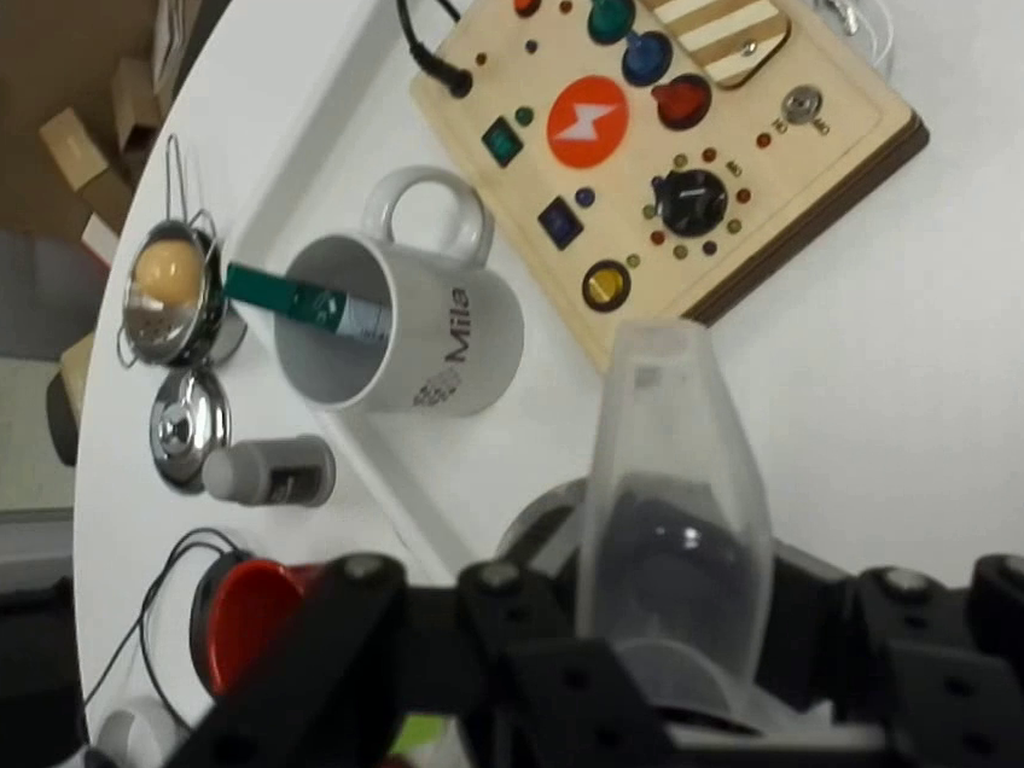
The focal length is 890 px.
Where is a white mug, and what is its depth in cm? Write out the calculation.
Location: (441, 370)
Edges: (398, 170), (398, 409)
Apparent span = 409 - 170 = 239 px
Actual span ≈ 11.0 cm
Depth = focal length × actual span / apparent span = 890 × 11.0 / 239 = 41.0 cm
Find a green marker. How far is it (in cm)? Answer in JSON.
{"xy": [355, 318], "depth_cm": 42.1}
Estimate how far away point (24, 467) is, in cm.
259.6
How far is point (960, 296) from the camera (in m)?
0.329
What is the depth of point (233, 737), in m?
0.095
